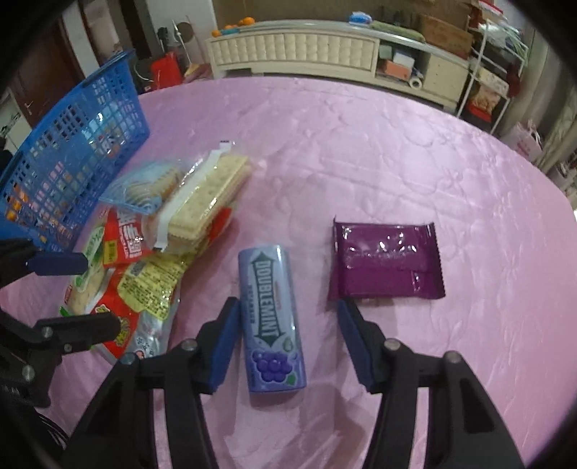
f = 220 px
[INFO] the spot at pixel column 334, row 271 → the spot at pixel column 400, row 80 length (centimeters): 140.6
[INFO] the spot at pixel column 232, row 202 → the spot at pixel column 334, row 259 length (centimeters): 7.5
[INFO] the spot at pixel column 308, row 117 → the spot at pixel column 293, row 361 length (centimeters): 20.4
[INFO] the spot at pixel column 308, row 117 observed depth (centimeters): 19.0
